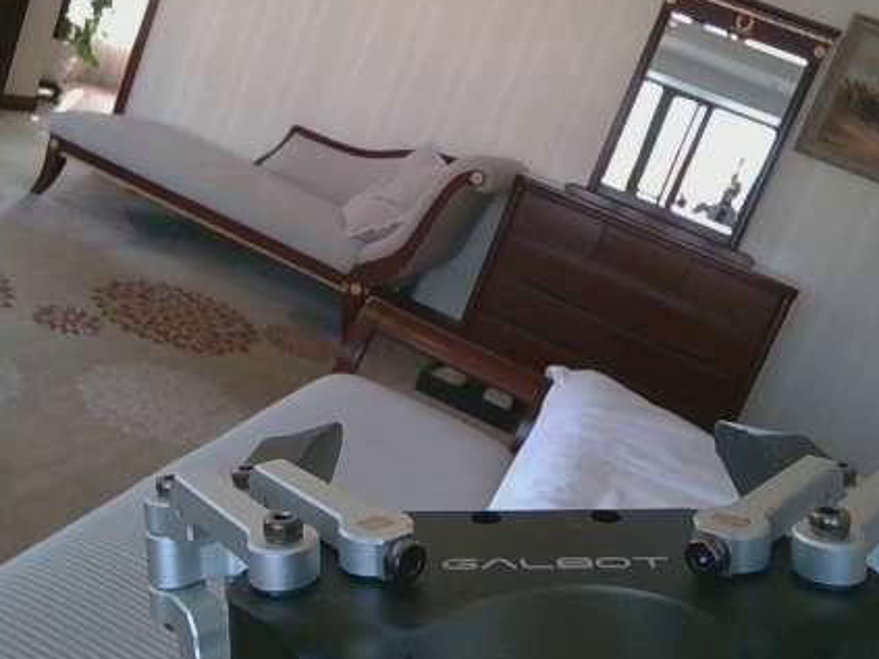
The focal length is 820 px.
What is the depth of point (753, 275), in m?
3.109
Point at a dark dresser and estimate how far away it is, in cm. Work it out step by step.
Pixel: (595, 287)
Edges: (491, 252), (764, 358)
Size in the image = √((764 − 491)² + (358 − 252)²) = 293 px
Real size ≈ 113.4 cm
Distance = focal length × real size ÷ size in the image = 820 × 113.4 ÷ 293 = 317.4 cm
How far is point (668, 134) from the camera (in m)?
3.560
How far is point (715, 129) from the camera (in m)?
3.517
